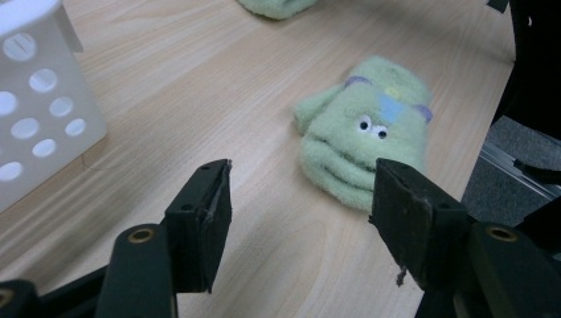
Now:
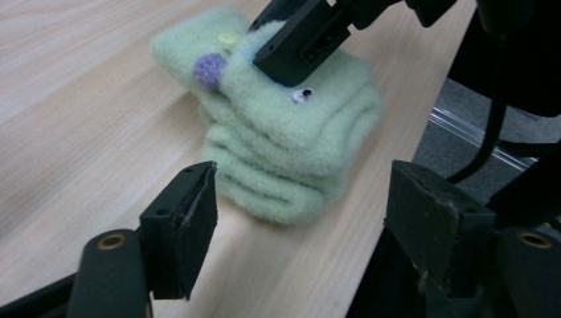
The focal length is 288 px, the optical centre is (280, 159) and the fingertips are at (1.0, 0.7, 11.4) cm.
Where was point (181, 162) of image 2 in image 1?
[277, 153]
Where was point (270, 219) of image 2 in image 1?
[359, 207]
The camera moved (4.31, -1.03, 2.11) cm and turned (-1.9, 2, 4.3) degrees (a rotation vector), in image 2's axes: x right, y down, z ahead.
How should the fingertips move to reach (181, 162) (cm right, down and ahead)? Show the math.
Match in image 1: (277, 153)
Lens distortion: small
With the camera's turn undone = (277, 153) rotated by (1.9, -2, -4.3) degrees = (266, 144)
Parallax in x = 266 - 181 = 85 px
Pixels from centre = 266 - 280 = -14 px
Depth = (focal length * move right - pixels from centre * move ahead) / parallax = (288 * 4.31 - (-14) * 2.11) / 85 = (1241.28 - (-29.54)) / 85 = 1270.82 / 85 = 15.0 cm
Right of the camera = (x - centre x) * depth / focal length = (181 - 280) * 15.0 / 288 = -5.2 cm
Down from the camera = (y - centre y) * depth / focal length = (162 - 159) * 15.0 / 288 = 0.2 cm
Offset = (right, down, depth) - fingertips = (-5.2, 0.2, 15.0) - (1.0, 0.7, 11.4) = (-6.2, -0.5, 3.6) cm
Is that point where the fingertips would close? no
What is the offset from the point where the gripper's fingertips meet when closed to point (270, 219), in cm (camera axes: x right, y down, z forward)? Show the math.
Match in image 1: (359, 207)
Lens distortion: small
With the camera's turn undone = (359, 207) rotated by (1.9, -2, -4.3) degrees = (351, 191)
Parallax in x = 351 - 270 = 81 px
Pixels from centre = 351 - 280 = 71 px
Depth = (focal length * move right - pixels from centre * move ahead) / parallax = (288 * 4.31 - 71 * 2.11) / 81 = (1241.28 - 149.81) / 81 = 1091.47 / 81 = 13.5 cm
Right of the camera = (x - centre x) * depth / focal length = (270 - 280) * 13.5 / 288 = -0.5 cm
Down from the camera = (y - centre y) * depth / focal length = (219 - 159) * 13.5 / 288 = 2.8 cm
Offset = (right, down, depth) - fingertips = (-0.5, 2.8, 13.5) - (1.0, 0.7, 11.4) = (-1.5, 2.1, 2.1) cm
Is that point where the fingertips would close? no
